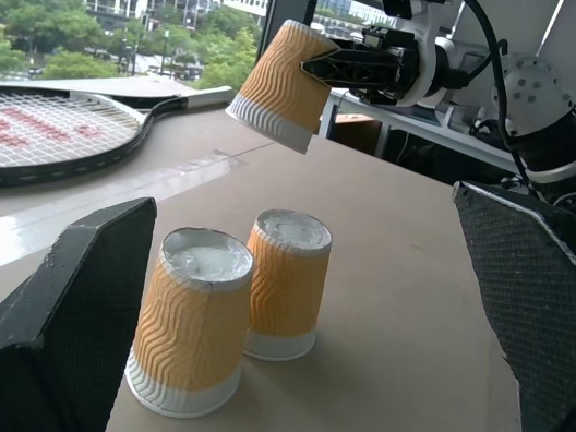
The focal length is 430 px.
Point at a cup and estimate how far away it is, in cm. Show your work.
Pixel: (182, 369)
Edge pixels: (171, 415), (220, 232)
Size in the image = √((220 − 171)² + (415 − 232)²) = 189 px
Real size ≈ 10.2 cm
Distance = focal length × real size ÷ size in the image = 430 × 10.2 ÷ 189 = 23.2 cm
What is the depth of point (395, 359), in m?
0.31
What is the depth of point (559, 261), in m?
0.07
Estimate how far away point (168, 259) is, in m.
0.22
